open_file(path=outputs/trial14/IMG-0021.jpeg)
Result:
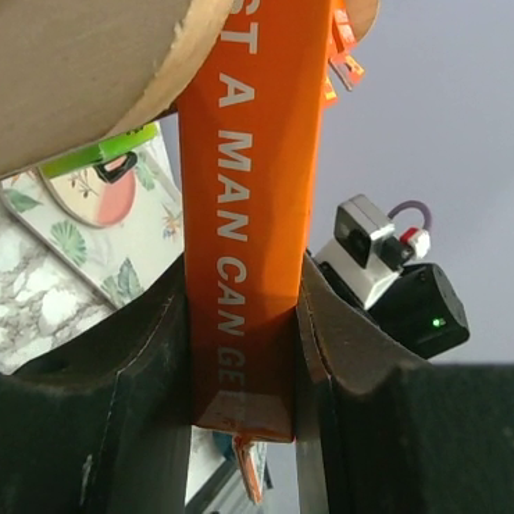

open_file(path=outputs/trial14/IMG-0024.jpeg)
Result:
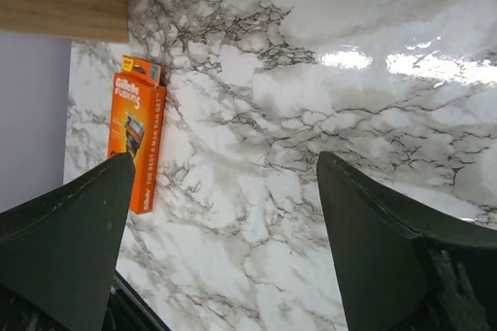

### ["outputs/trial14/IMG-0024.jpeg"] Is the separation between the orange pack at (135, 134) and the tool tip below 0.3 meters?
No.

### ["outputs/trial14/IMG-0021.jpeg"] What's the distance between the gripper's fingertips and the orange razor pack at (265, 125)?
0.067 meters.

